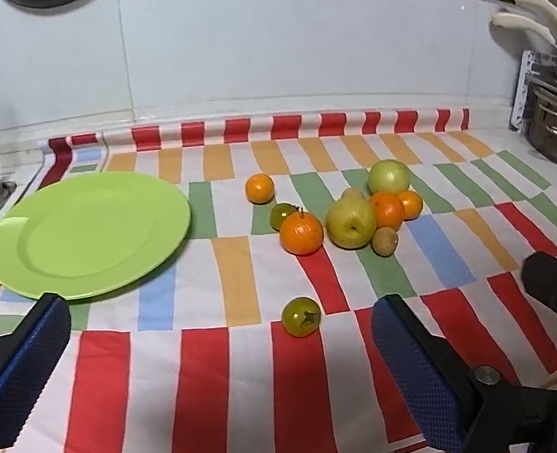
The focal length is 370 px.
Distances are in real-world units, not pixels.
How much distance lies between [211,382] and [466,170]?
17.79 inches

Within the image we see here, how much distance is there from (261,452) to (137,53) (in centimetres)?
50.3

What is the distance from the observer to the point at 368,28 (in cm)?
50.8

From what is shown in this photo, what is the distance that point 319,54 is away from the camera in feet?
1.708

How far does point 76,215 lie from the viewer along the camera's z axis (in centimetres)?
37.6

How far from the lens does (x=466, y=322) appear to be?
0.920 feet

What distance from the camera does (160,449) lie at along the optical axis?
19.4cm

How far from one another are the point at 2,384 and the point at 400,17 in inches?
24.84

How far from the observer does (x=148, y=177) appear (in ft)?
1.399

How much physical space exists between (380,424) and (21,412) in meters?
0.213

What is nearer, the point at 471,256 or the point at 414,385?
the point at 414,385

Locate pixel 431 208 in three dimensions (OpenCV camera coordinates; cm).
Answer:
(18.4, -1.8, 41.8)

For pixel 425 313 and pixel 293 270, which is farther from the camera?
pixel 293 270

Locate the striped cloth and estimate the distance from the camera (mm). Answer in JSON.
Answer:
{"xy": [200, 386], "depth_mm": 235}

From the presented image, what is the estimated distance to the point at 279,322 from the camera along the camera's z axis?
28.5 cm

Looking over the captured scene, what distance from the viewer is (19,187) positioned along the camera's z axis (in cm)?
43.9

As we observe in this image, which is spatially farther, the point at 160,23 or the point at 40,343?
the point at 160,23

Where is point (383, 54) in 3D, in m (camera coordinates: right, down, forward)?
(0.178, -0.270, 0.539)
